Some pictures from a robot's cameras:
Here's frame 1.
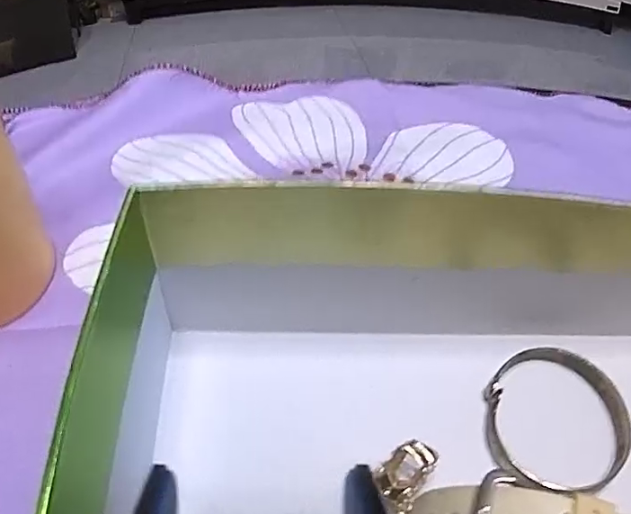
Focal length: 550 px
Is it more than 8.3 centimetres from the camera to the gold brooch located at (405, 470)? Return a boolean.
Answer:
True
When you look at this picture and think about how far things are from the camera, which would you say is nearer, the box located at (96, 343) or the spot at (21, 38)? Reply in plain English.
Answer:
The box located at (96, 343) is nearer the lens.
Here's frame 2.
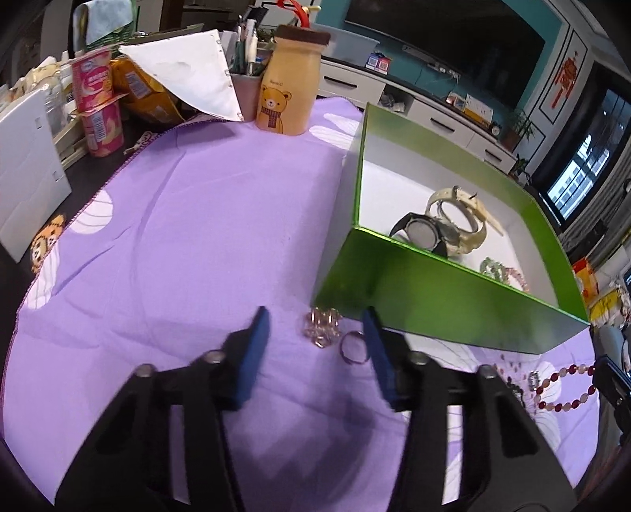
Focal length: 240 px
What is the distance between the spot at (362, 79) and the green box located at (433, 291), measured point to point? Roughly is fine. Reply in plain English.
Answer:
Estimated: 172 centimetres.
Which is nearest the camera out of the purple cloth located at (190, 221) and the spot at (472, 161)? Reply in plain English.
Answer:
The purple cloth located at (190, 221) is closer to the camera.
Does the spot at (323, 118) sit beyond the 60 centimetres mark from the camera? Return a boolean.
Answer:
False
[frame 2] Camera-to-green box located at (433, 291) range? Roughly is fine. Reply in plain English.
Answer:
11 centimetres from the camera.
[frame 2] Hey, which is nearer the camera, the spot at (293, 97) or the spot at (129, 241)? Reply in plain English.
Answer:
Looks like the spot at (129, 241).
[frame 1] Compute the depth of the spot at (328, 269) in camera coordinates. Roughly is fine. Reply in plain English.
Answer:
About 18 centimetres from the camera.
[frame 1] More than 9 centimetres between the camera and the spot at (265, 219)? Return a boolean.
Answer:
True
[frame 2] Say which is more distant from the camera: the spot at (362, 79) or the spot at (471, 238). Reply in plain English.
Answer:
My answer is the spot at (362, 79).
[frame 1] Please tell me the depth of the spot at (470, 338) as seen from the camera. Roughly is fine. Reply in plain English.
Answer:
That's 21 centimetres.
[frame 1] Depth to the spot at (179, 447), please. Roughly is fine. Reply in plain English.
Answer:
18 centimetres.
